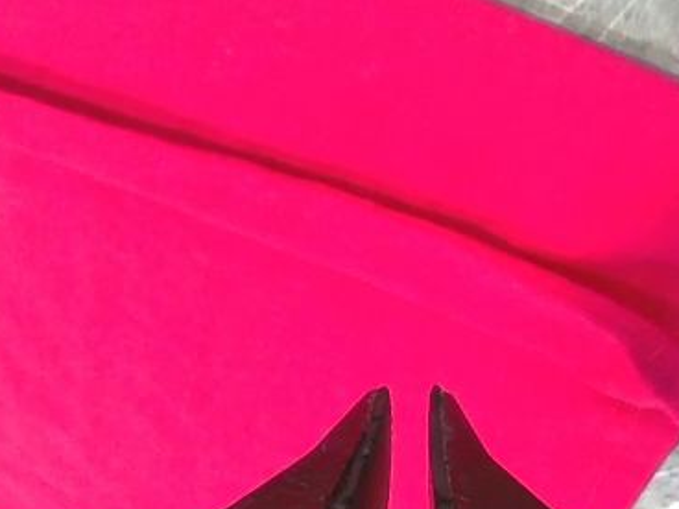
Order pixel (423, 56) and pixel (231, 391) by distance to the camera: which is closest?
Pixel (423, 56), I think.
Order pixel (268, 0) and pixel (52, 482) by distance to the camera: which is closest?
Pixel (268, 0), I think.
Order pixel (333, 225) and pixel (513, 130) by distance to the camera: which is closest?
Pixel (513, 130), I think.
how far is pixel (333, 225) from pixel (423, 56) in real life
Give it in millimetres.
It's about 55 millimetres.
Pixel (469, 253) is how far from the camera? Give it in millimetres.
I'd estimate 200 millimetres.
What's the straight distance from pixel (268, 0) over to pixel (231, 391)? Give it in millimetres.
Best guess: 130 millimetres.
